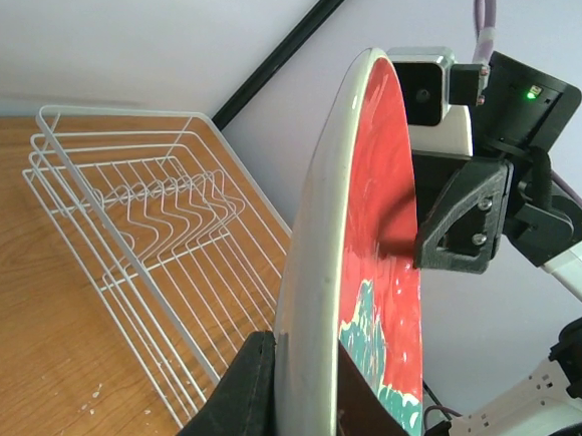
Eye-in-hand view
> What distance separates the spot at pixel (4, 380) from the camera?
The depth is 0.35 metres.
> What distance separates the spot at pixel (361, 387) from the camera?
The depth is 0.07 metres.
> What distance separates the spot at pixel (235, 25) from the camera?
The depth is 0.69 metres.
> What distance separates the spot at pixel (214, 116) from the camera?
The depth is 0.96 metres.
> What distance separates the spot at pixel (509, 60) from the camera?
The depth is 0.28 metres.
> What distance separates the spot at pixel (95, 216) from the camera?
The depth is 0.52 metres.
